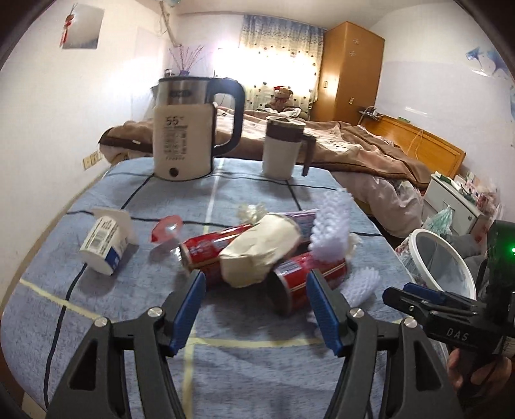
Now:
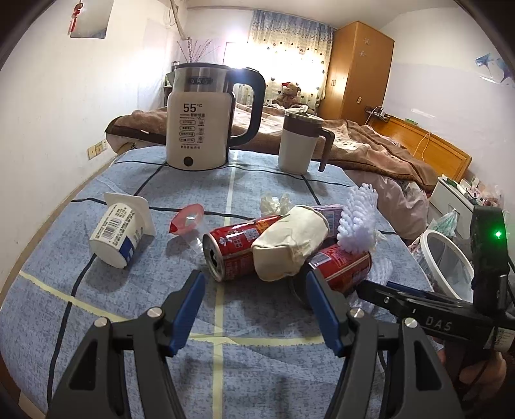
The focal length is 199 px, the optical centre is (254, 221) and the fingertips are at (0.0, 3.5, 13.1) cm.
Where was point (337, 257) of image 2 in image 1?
[307, 265]
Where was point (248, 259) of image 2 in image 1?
[216, 267]
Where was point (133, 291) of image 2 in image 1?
[119, 295]
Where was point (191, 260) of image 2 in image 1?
[171, 267]
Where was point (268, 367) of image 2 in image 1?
[236, 367]
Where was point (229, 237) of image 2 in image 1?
[200, 246]
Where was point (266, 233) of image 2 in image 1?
[233, 242]
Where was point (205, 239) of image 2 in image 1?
[179, 248]
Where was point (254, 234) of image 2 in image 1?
[223, 243]
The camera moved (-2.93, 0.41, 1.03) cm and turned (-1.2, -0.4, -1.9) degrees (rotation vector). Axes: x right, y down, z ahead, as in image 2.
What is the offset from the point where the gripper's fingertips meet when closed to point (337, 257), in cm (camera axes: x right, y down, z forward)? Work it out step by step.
In image 1: (307, 265)
Lens distortion: too large to triangulate
Estimated depth ~ 16.8 cm
Right of the camera ~ 7.5 cm
Down from the camera ~ 3.2 cm
From the fingertips = (right, down, depth) - fingertips = (7.5, 3.2, 16.8) - (0.0, 3.5, 13.1) = (7.5, -0.3, 3.7) cm
Would the fingertips close on that exact spot? no
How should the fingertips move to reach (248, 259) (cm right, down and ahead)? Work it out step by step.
In image 1: (216, 267)
Lens distortion: small
Without the rotation = (216, 267) rotated by (1.2, 0.4, 1.9) degrees = (216, 261)
Parallax in x = 216 - 248 = -32 px
Pixels from centre = 216 - 254 = -38 px
Depth = (focal length * move right - pixels from centre * move ahead) / parallax = (199 * (-2.93) - (-38) * 1.03) / (-32) = (-583.07 - (-39.14)) / (-32) = -543.93 / (-32) = 17.0 cm
Right of the camera = (x - centre x) * depth / focal length = (248 - 254) * 17.0 / 199 = -0.5 cm
Down from the camera = (y - centre y) * depth / focal length = (259 - 221) * 17.0 / 199 = 3.2 cm
From the fingertips = (right, down, depth) - fingertips = (-0.5, 3.2, 17.0) - (0.0, 3.5, 13.1) = (-0.5, -0.3, 3.9) cm
Would the fingertips close on that exact spot? no
